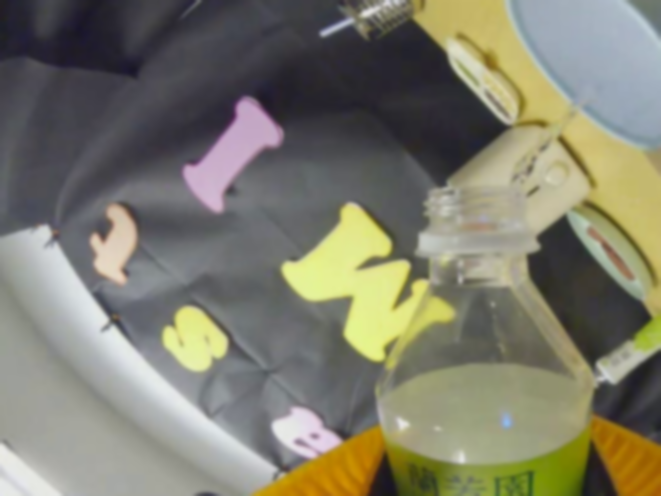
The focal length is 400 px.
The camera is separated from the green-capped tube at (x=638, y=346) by 19.7 inches.
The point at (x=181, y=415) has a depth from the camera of 57.2 inches.
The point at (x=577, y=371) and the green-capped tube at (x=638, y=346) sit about 24.9 inches from each other.
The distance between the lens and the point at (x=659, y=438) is 26.1 inches.
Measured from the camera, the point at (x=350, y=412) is 41.1 inches away.
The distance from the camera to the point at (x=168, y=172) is 38.7 inches.
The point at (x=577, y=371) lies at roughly 3.1 inches from the camera.
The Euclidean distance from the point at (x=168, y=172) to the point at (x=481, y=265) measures 41.2 inches.
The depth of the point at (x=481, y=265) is 3.4 inches.
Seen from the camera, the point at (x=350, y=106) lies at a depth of 30.0 inches.
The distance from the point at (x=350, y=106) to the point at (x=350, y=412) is 35.3 inches.
